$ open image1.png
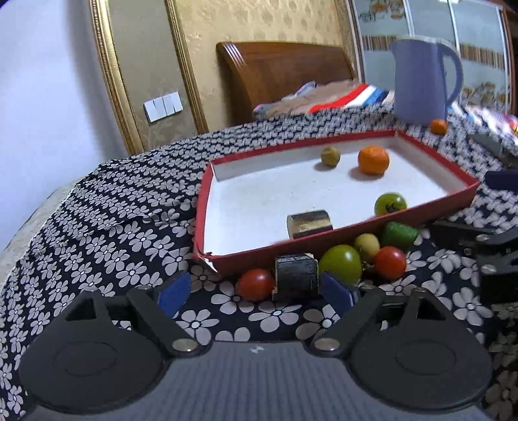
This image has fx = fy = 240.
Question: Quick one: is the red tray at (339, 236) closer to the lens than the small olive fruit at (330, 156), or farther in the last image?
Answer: closer

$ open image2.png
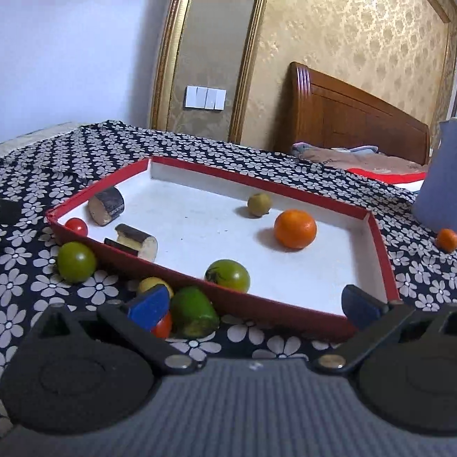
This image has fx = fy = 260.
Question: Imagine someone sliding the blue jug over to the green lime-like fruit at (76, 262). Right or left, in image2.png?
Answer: left

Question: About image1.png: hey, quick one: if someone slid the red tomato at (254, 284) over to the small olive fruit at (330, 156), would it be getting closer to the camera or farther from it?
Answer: farther

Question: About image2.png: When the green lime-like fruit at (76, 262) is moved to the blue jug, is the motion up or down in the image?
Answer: up

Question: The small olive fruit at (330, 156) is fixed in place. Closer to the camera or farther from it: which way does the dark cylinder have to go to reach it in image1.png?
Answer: farther

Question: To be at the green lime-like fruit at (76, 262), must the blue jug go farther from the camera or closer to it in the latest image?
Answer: closer

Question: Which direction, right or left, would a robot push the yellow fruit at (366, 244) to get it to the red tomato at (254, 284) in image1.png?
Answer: left

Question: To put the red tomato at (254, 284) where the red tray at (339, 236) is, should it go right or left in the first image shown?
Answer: right

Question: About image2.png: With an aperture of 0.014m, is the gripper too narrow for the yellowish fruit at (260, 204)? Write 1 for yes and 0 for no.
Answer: 1

